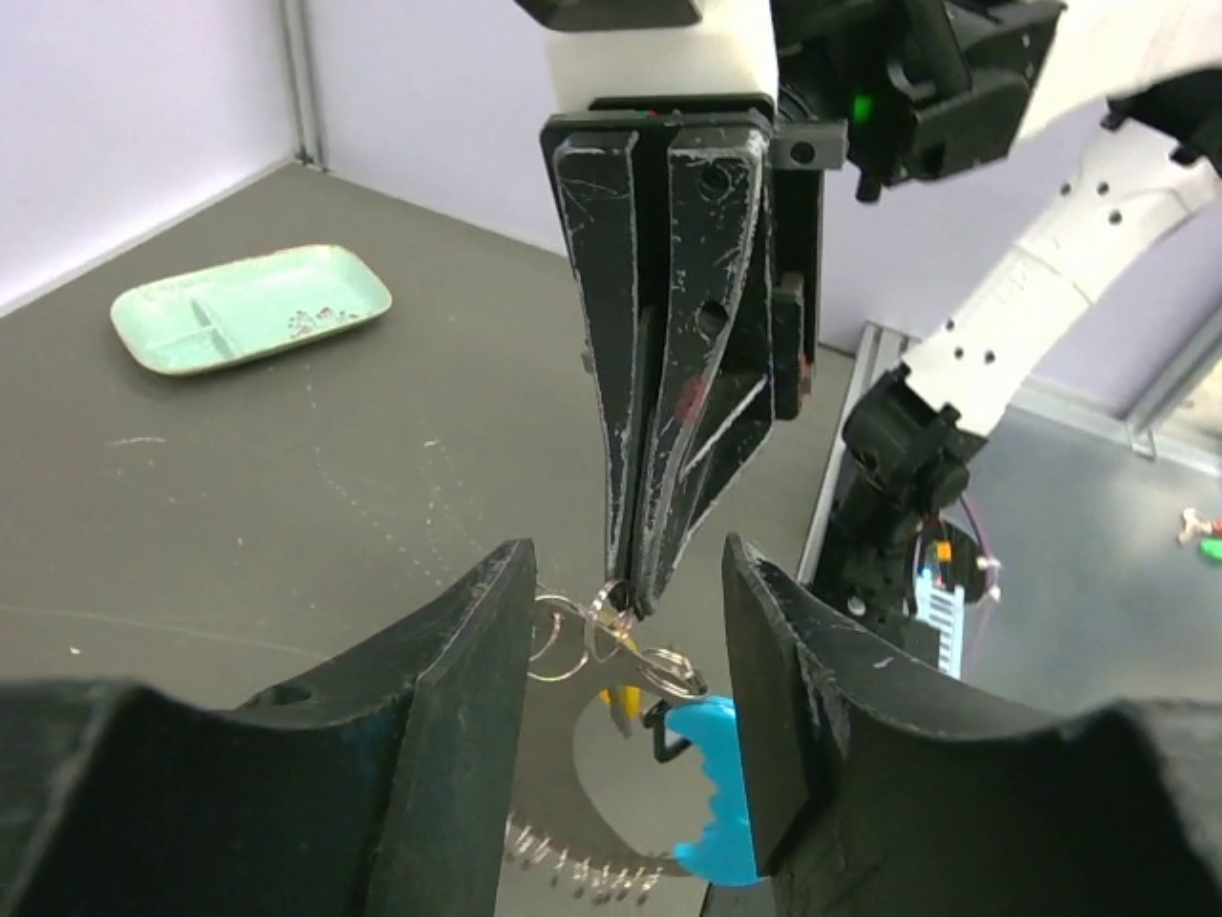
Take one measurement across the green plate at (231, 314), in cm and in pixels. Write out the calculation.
Actual size ≈ 21.9 cm
Opposite edges: (122, 341), (376, 277)
Size in pixels = √((376 - 122)² + (341 - 277)²) = 262 px
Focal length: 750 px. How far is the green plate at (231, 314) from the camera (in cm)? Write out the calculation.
Distance from the camera = focal length × actual size / size in pixels = 750 × 21.9 / 262 = 62.7 cm
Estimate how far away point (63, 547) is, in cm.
49.6
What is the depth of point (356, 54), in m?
0.845
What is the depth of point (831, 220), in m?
0.773
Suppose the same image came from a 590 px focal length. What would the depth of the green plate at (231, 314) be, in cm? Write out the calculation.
Distance from the camera = focal length × actual size / size in pixels = 590 × 21.9 / 262 = 49.3 cm
